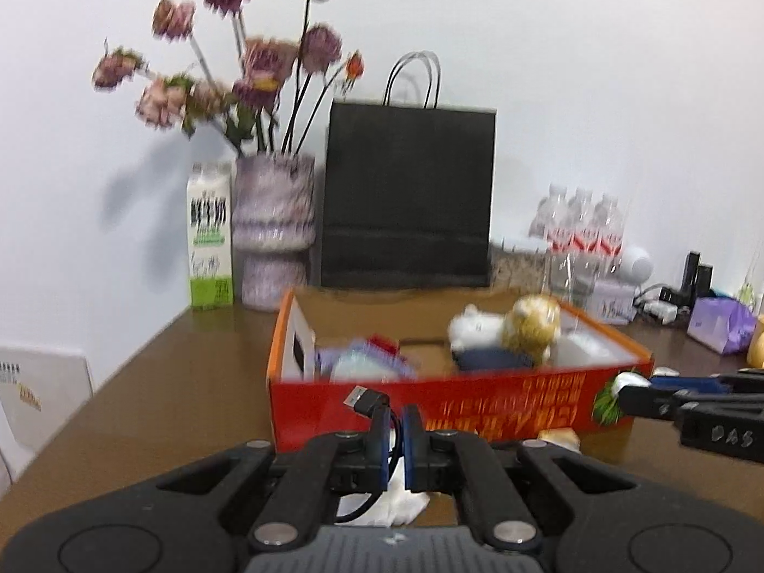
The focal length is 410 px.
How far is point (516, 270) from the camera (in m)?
0.650
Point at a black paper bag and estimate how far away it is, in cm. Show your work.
Location: (408, 195)
Opposite edges: (324, 168), (493, 175)
Size in the image = sqrt((493 - 324)^2 + (175 - 168)^2) = 169 px
True size: about 25.6 cm
Depth = focal length * true size / size in the image = 410 * 25.6 / 169 = 62.1 cm
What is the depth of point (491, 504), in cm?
6.8
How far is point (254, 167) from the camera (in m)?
0.553
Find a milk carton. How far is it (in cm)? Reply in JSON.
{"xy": [210, 239], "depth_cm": 60.3}
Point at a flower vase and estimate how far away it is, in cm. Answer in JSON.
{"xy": [275, 233], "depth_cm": 58.4}
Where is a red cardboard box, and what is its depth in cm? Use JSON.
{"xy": [455, 402], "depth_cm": 28.8}
